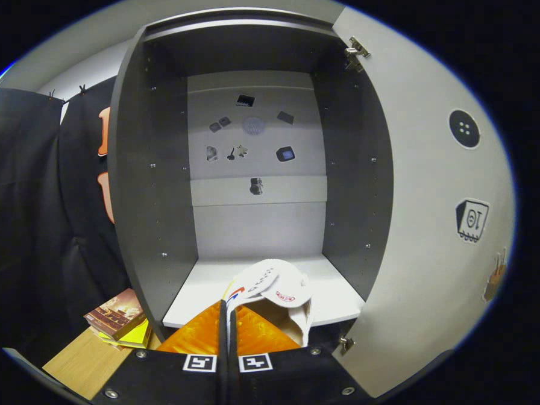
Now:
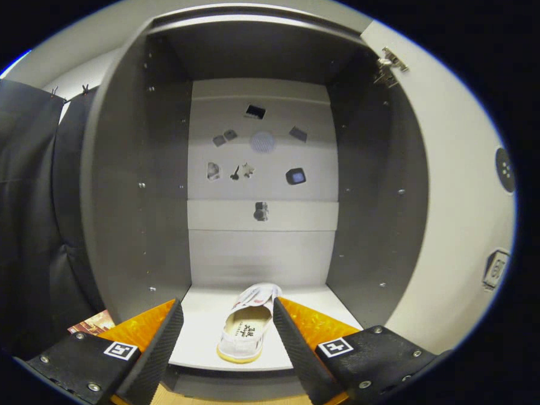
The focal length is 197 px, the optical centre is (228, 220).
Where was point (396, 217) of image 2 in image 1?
[371, 181]
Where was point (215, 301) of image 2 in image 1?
[221, 272]
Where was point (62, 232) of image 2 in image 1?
[73, 225]
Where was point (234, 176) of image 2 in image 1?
[230, 156]
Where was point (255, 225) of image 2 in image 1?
[252, 198]
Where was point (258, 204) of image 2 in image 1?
[253, 179]
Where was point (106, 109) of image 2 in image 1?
[121, 111]
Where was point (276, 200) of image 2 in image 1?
[269, 175]
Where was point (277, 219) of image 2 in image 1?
[271, 192]
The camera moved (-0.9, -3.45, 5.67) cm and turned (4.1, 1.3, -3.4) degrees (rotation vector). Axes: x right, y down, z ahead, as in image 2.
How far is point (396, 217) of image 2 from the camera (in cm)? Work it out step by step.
Match in image 1: (371, 181)
Lens distortion: too large to triangulate
Depth ≈ 20.1 cm
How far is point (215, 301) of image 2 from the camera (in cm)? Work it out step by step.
Match in image 1: (221, 272)
Lens distortion: too large to triangulate
Depth ≈ 39.0 cm
